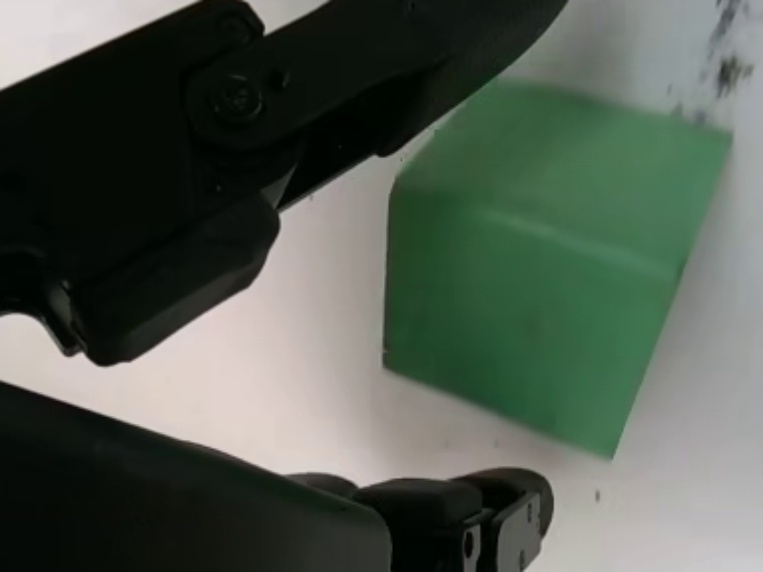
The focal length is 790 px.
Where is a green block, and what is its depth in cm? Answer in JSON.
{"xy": [548, 212], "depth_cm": 12.8}
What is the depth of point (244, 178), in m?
0.088
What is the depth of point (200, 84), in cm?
8.6
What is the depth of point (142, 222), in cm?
8.2
